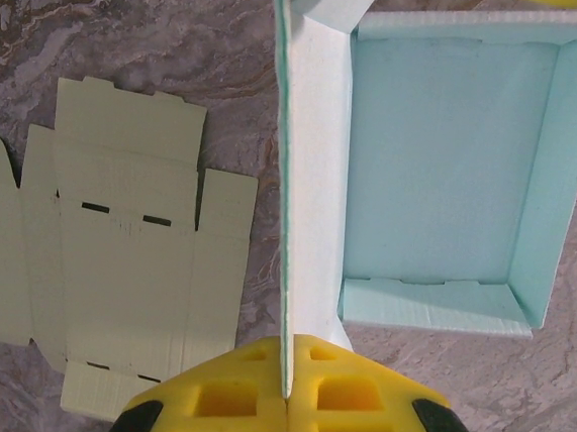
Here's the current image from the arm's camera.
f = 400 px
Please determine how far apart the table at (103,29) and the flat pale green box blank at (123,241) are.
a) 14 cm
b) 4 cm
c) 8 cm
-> a)
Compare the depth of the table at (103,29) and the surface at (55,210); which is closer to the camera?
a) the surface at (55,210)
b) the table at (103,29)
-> b)
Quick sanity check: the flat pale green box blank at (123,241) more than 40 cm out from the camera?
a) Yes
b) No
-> b)
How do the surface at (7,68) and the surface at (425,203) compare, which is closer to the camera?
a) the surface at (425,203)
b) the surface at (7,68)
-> a)
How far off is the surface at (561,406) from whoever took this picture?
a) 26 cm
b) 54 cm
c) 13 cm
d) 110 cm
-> a)
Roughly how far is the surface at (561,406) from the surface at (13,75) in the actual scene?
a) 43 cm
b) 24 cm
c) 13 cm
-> a)
